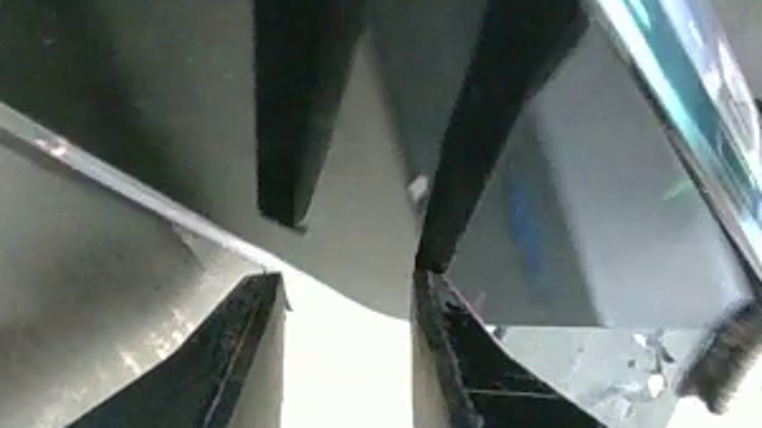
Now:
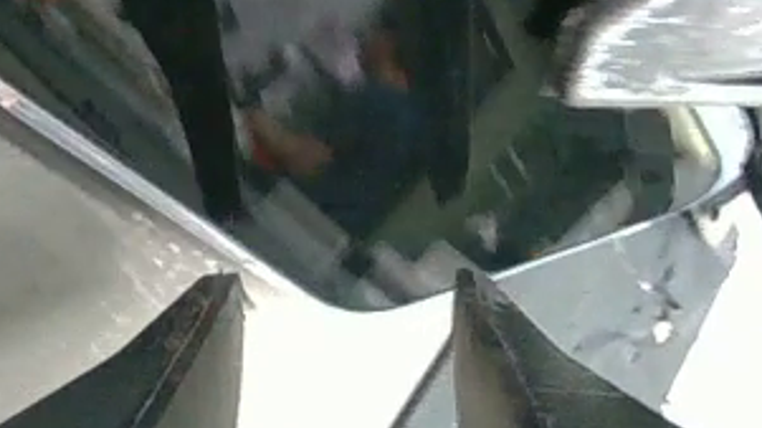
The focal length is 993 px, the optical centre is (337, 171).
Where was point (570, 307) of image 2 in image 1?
[568, 364]
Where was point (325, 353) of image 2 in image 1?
out of view
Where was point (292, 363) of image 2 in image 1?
out of view
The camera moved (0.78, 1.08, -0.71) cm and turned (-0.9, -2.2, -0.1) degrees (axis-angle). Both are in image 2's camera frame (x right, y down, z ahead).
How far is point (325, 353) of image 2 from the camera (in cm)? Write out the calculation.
Same point in image 1: out of view, so can't triangulate
Depth by eye ≈ 19.4 cm
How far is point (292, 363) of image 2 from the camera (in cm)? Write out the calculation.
Same point in image 1: out of view, so can't triangulate
Depth by eye ≈ 18.7 cm
